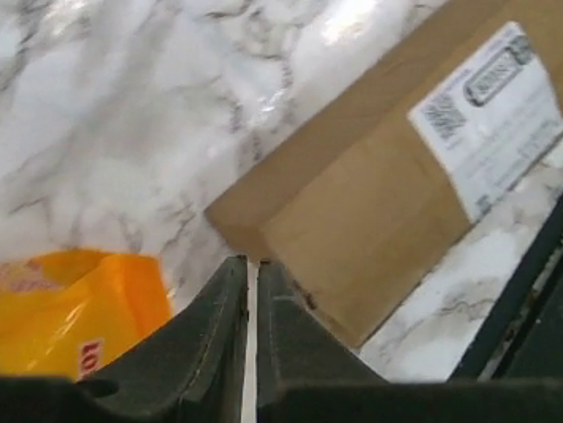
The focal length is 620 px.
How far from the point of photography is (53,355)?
0.723 feet

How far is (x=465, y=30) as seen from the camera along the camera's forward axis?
0.29 m

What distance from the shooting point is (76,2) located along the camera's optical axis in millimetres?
278

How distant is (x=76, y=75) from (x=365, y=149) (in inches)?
5.31

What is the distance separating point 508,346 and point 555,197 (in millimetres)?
102

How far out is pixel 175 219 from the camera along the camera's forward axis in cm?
30.4

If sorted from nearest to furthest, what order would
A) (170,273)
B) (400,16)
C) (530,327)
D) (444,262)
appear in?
(170,273) < (400,16) < (444,262) < (530,327)

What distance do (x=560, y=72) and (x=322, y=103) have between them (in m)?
0.12

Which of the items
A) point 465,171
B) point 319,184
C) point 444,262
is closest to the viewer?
point 319,184

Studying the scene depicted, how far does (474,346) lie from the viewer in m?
0.39

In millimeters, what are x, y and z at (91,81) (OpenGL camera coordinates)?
(-87, 60, -283)

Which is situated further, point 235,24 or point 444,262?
point 444,262

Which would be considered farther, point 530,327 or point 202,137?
point 530,327

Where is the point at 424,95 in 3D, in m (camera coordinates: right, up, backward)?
(0.062, 0.051, -0.270)

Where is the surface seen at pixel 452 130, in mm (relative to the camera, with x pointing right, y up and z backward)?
(76, 36, -276)

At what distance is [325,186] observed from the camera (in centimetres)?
25.3

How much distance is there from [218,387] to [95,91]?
23.5 centimetres

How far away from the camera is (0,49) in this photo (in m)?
0.27

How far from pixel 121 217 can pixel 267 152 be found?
0.08 metres

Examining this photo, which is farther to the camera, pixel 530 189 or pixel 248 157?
pixel 530 189

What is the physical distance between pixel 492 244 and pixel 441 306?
0.05m

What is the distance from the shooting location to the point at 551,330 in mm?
415

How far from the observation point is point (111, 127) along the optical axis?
0.946ft
